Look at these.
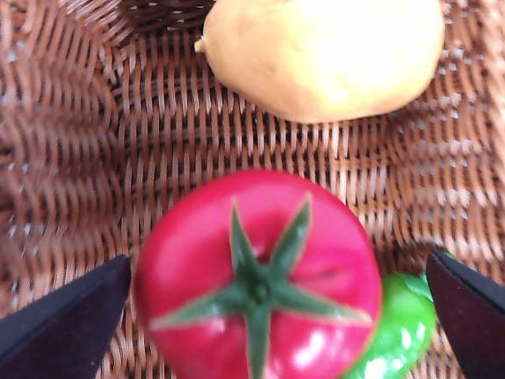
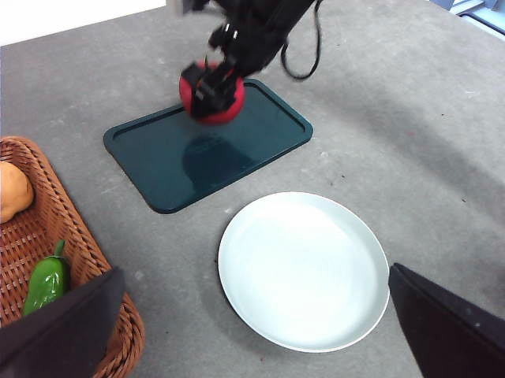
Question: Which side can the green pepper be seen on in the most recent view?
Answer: Left.

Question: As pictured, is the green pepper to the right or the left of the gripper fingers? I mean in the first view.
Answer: Right.

